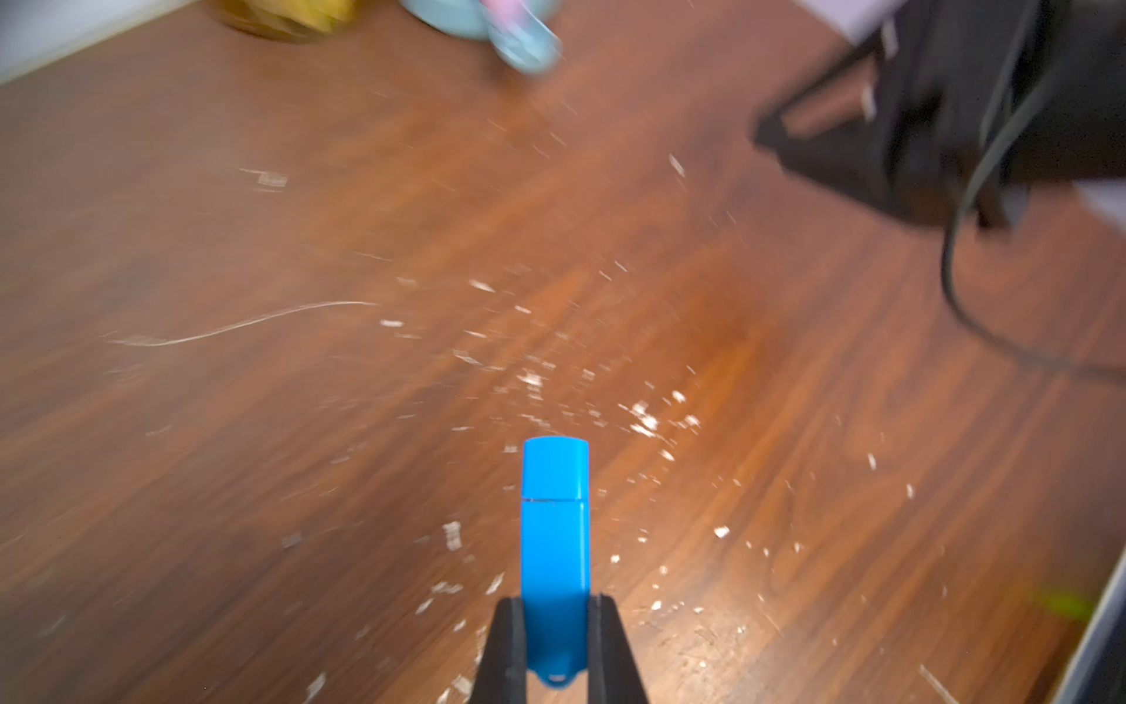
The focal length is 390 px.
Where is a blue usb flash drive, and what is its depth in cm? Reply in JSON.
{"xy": [557, 458], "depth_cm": 9.6}
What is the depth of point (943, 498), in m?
0.226
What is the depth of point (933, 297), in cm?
27.1
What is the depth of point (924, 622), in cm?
20.4
